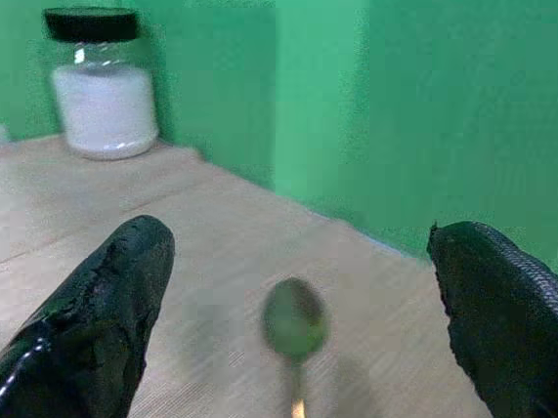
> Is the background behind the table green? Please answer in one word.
Yes
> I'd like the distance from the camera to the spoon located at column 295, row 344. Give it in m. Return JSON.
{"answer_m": 0.237}
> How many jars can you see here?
There is one jar.
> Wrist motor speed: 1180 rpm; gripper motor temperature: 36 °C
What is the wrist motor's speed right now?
1180 rpm
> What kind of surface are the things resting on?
They are resting on a flat surface covered in beige or light brown material.
